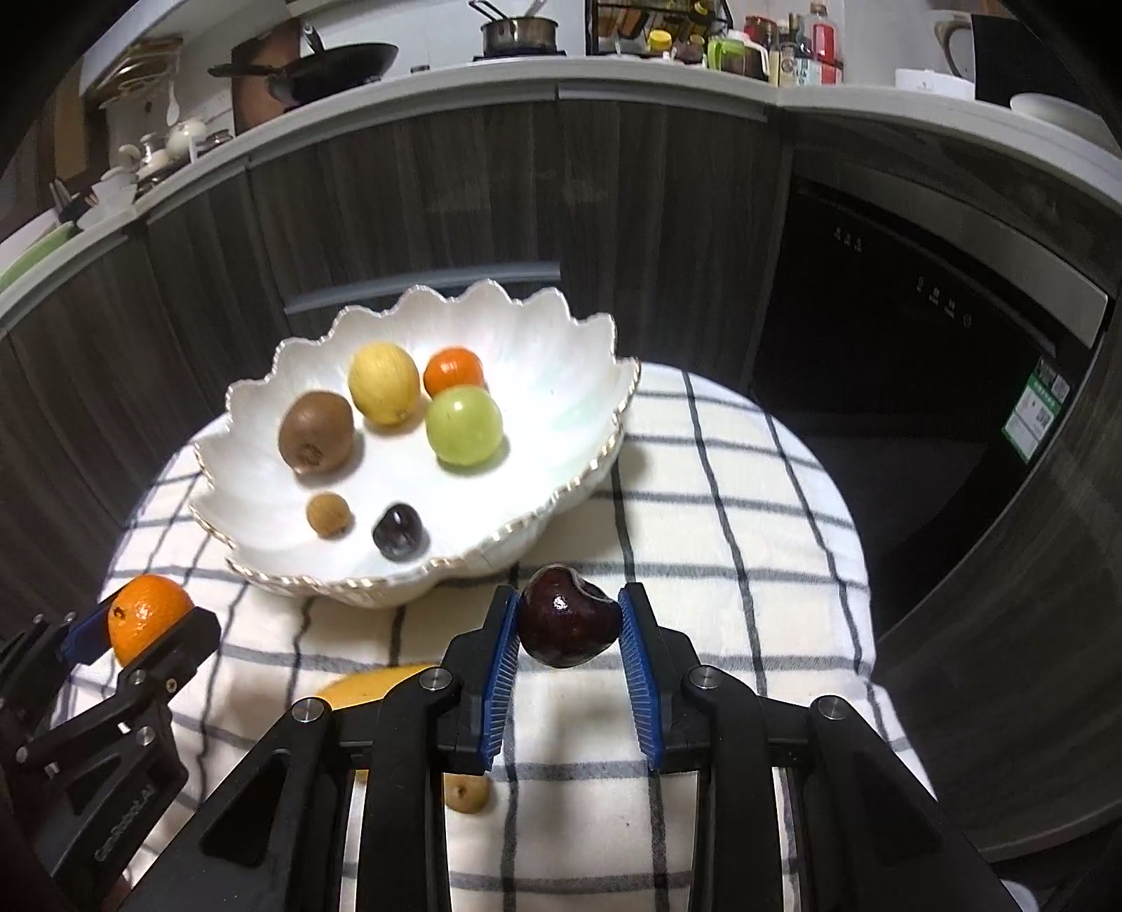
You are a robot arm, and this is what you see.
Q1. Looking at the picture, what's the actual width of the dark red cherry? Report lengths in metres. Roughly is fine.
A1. 0.03m

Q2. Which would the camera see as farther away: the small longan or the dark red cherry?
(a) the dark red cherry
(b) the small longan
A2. b

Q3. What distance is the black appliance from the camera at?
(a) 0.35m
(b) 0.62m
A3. a

